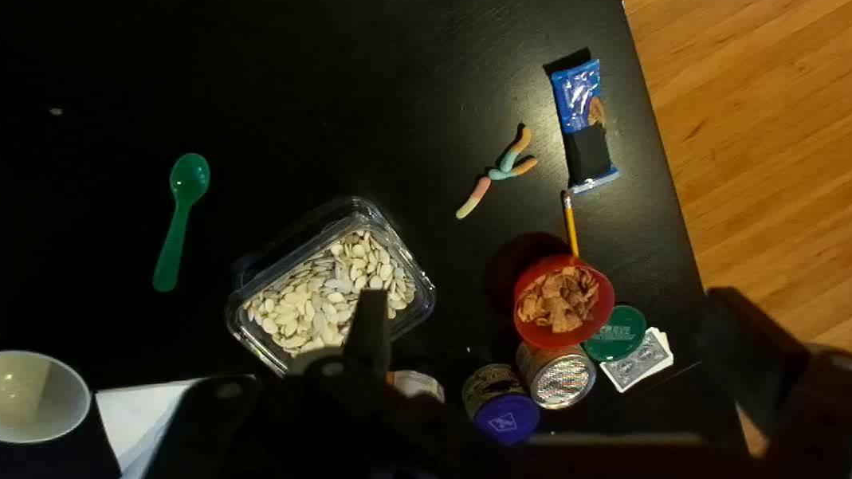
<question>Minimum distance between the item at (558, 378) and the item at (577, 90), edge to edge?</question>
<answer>18.9 cm</answer>
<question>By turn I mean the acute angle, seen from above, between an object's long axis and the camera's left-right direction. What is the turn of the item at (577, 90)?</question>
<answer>74°</answer>
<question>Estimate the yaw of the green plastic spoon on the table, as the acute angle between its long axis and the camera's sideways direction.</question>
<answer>65°</answer>
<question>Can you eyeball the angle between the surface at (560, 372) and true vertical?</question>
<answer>87°</answer>
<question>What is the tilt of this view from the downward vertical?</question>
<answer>31°</answer>
